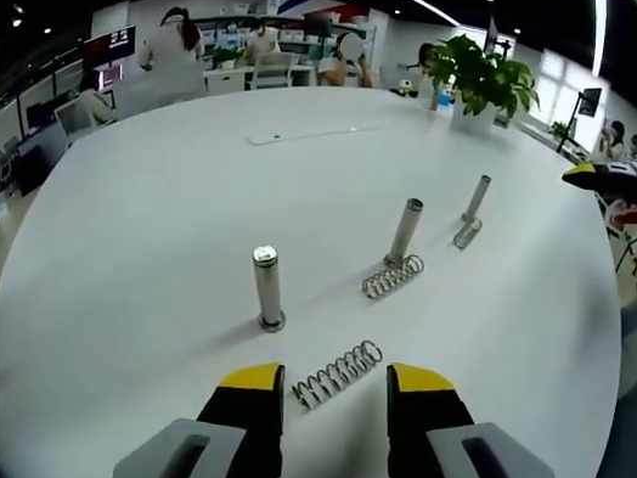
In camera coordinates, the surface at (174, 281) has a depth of 171 millimeters.
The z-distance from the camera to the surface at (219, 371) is 125 millimeters.
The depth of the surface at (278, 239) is 214 millimeters.
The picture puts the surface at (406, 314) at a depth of 164 millimeters.
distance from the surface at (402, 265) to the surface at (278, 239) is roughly 103 millimeters
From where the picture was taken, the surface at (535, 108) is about 3007 millimeters away.
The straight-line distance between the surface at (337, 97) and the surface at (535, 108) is 4877 millimeters.
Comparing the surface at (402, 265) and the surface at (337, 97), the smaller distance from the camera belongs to the surface at (402, 265).
